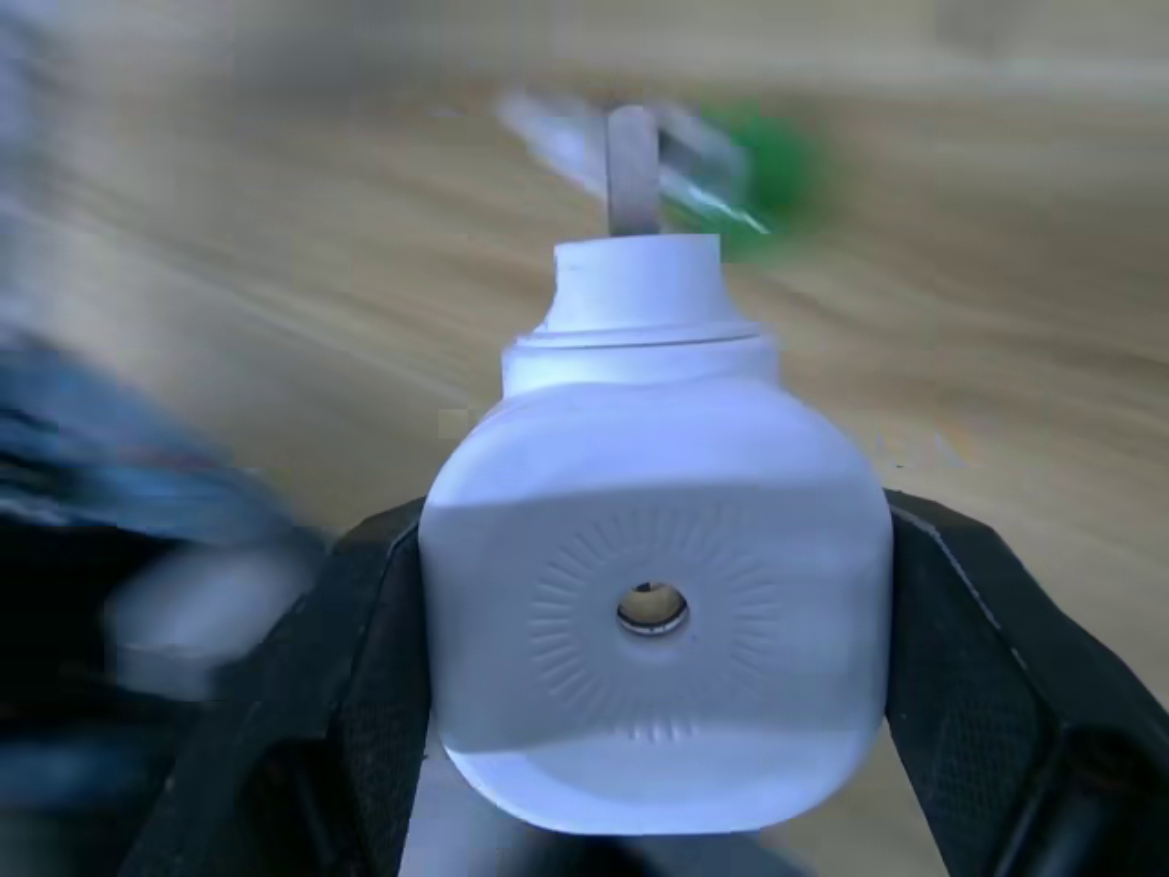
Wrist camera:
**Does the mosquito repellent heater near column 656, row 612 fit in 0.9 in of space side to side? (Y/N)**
N.

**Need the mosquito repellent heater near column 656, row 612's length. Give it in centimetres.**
8.6 cm.

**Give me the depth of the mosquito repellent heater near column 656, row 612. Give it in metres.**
0.086 m.

